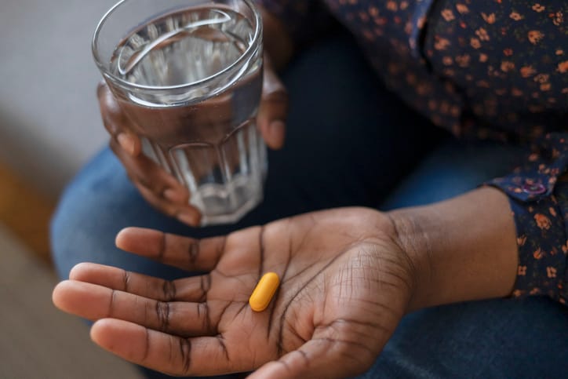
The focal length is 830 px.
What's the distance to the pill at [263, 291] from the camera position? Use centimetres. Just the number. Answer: 36.5
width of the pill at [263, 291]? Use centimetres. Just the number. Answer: 0.8
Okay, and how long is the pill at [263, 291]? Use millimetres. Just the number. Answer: 19
